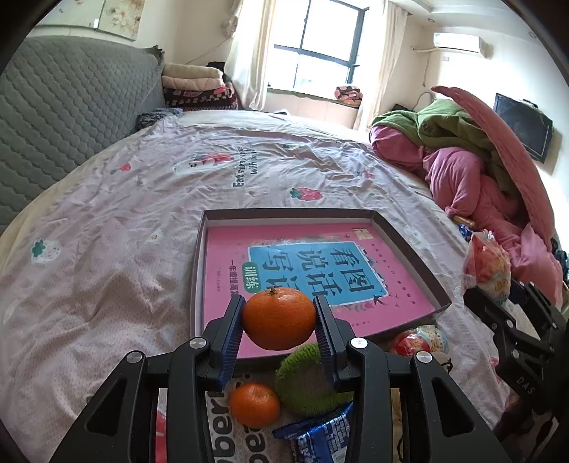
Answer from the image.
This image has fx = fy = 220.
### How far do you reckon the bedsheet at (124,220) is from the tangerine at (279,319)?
32.5 centimetres.

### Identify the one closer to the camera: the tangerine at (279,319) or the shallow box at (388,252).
The tangerine.

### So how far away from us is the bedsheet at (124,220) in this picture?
28.7 centimetres.

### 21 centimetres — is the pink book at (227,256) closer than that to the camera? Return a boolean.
False

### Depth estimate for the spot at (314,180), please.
51.8 centimetres.

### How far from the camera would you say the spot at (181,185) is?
40.2 centimetres.

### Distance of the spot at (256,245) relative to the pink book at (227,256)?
4.6 centimetres.

